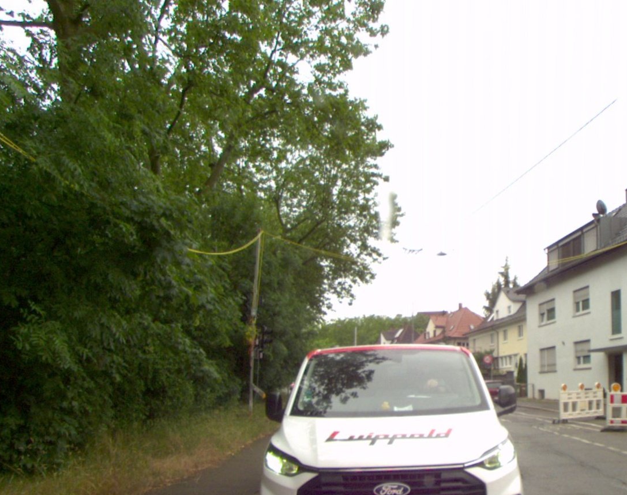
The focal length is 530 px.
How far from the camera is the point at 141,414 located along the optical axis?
33.6 feet

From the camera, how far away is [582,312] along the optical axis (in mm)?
26914

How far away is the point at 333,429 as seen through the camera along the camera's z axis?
394 cm

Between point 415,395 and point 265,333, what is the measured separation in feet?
37.4

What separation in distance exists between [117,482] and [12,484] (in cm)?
176

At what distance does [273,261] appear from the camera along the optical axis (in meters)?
18.0

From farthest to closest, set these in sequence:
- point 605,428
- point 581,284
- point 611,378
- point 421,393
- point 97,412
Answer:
point 581,284 → point 611,378 → point 605,428 → point 97,412 → point 421,393

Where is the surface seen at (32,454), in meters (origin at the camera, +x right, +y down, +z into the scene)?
(-3.70, 2.79, 7.41)

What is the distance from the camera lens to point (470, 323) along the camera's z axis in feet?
231

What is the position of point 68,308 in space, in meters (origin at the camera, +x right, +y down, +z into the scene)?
(-2.84, 0.79, 6.98)

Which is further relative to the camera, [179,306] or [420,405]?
[179,306]

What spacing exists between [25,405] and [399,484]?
245 inches

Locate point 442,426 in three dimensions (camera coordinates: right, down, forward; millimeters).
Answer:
(1029, 1390, 3931)

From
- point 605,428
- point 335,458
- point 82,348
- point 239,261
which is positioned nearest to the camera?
point 335,458

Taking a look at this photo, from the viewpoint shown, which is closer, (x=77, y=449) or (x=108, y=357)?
(x=108, y=357)

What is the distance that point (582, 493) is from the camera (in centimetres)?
636

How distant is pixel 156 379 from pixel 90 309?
4.43m

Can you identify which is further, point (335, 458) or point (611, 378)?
point (611, 378)

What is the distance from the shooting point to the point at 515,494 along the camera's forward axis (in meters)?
3.25

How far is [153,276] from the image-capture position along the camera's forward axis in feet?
24.6

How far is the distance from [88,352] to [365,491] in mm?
4147

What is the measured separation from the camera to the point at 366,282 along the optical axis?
28416 mm

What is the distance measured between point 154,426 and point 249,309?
6.24 meters
